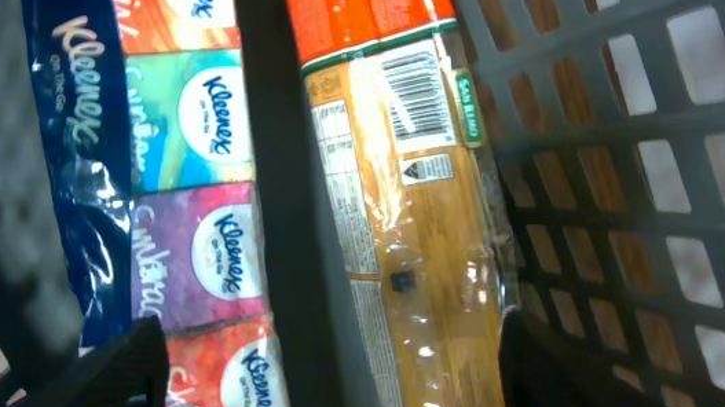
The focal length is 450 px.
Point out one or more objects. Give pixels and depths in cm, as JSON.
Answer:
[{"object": "tissues", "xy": [186, 175], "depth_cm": 16.1}, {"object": "basket wall", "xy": [626, 146], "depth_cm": 15.8}, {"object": "snack packet", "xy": [395, 175], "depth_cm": 18.1}]

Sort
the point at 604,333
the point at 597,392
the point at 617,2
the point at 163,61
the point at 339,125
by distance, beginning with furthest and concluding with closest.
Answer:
the point at 604,333 → the point at 339,125 → the point at 163,61 → the point at 617,2 → the point at 597,392

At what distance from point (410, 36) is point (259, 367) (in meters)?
0.141

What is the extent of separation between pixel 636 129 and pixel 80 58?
0.634 feet

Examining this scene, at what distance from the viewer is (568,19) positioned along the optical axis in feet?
0.505

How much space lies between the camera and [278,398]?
0.582 ft

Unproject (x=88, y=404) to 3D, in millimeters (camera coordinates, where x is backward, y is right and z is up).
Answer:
(-69, -43, -31)

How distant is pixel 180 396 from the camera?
16.3 centimetres

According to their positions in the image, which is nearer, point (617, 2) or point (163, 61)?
point (617, 2)

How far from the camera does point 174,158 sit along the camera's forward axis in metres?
0.160

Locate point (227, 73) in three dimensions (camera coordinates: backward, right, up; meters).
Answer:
(-0.165, -0.051, 0.049)

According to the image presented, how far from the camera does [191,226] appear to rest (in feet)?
0.532

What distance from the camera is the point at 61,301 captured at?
0.202m

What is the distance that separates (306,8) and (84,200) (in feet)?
0.376

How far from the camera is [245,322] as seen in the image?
0.169 metres

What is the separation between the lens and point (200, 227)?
16.3 cm
